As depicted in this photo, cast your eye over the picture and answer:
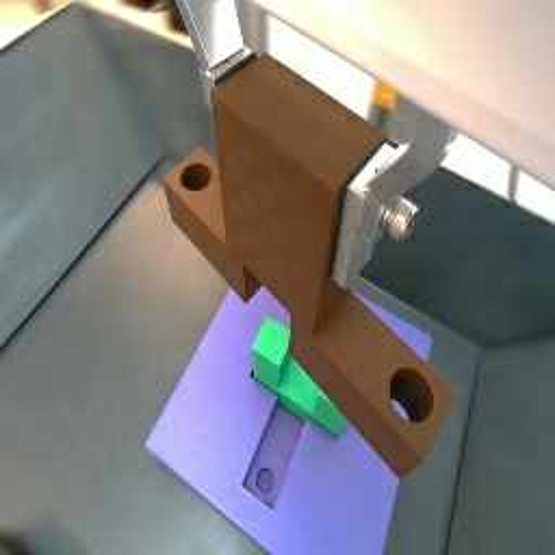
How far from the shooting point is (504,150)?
0.209ft

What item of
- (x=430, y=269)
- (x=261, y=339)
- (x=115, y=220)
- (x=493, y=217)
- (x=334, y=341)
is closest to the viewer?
(x=334, y=341)

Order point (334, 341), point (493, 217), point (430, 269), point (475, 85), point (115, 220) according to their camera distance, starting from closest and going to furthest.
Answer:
point (475, 85)
point (334, 341)
point (493, 217)
point (430, 269)
point (115, 220)

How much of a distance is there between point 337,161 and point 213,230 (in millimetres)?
98

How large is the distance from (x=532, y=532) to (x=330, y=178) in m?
0.354

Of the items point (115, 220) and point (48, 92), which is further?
point (115, 220)

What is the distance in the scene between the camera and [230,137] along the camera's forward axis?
0.131 m

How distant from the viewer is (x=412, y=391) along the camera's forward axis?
16.6cm

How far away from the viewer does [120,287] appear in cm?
47.1

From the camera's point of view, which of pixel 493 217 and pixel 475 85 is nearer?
pixel 475 85

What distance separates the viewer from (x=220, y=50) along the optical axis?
13.3cm

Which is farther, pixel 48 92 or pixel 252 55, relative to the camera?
pixel 48 92

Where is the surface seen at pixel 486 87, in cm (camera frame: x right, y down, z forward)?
(3.9, -2.6, 6.1)

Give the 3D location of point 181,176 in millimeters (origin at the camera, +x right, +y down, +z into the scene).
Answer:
(-57, -47, 212)

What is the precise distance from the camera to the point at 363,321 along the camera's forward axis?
166mm

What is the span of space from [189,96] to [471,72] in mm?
481

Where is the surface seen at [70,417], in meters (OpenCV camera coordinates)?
(-0.236, 0.124, 0.394)

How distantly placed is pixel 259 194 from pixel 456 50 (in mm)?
83

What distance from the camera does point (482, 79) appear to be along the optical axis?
0.200 ft

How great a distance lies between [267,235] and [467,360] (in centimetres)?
40.1

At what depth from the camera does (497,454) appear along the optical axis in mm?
358

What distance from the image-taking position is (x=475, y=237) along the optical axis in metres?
0.386

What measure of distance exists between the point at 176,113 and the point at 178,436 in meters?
0.357
